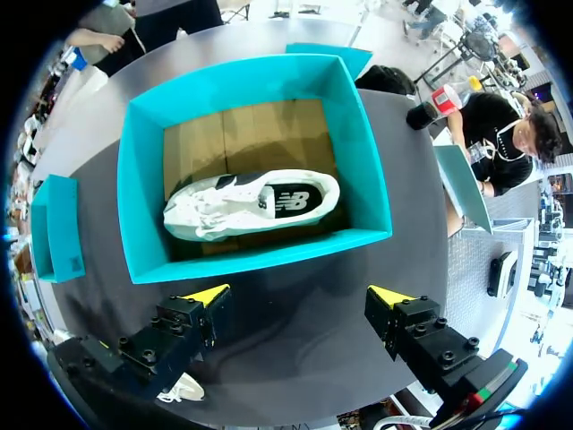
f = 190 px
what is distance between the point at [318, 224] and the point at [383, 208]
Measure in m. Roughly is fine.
Around 0.15m

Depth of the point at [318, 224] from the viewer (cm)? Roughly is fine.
Around 35cm

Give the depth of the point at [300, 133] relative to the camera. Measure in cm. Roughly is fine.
Around 35cm

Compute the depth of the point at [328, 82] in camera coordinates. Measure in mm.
Around 287mm

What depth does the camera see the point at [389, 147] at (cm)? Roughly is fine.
Around 38cm

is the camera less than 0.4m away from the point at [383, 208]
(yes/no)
Yes

